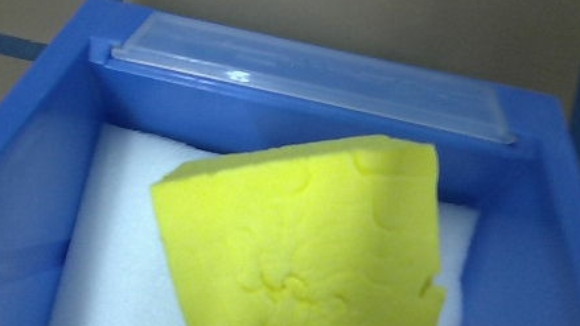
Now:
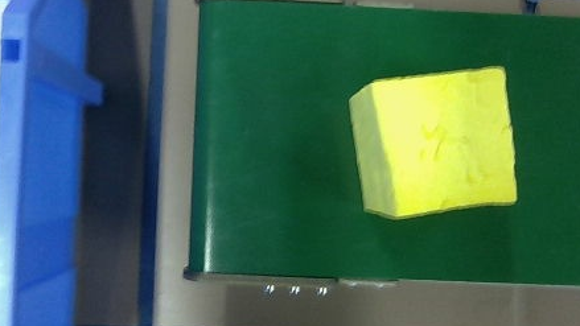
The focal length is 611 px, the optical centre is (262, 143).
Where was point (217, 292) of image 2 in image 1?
out of view
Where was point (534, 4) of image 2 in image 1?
out of view
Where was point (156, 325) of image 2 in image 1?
out of view
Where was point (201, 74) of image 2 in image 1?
out of view
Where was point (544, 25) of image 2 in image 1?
out of view
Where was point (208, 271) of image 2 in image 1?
out of view
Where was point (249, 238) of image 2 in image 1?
out of view
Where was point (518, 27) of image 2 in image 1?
out of view
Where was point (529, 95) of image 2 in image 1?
out of view
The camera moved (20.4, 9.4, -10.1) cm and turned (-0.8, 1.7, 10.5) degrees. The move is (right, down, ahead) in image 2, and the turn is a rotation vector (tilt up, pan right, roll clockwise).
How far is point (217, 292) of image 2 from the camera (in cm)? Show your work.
In image 1: out of view, so can't triangulate
Depth ~ 39.1 cm
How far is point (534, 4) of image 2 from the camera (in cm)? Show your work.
In image 1: out of view, so can't triangulate
Depth ~ 40.5 cm
